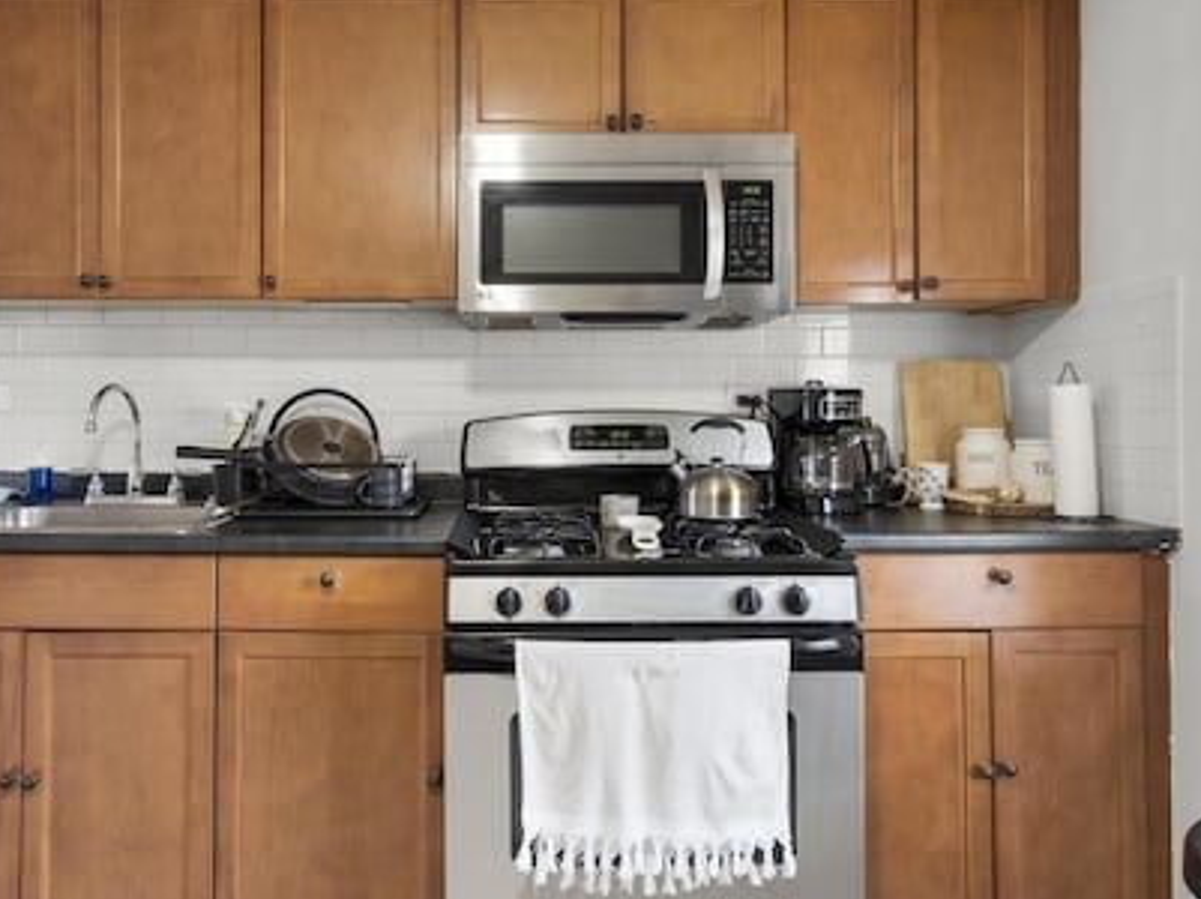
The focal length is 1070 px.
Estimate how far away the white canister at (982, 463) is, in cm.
281.4
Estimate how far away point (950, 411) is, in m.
2.982
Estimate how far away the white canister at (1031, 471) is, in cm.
270.7
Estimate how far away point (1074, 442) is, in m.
2.543
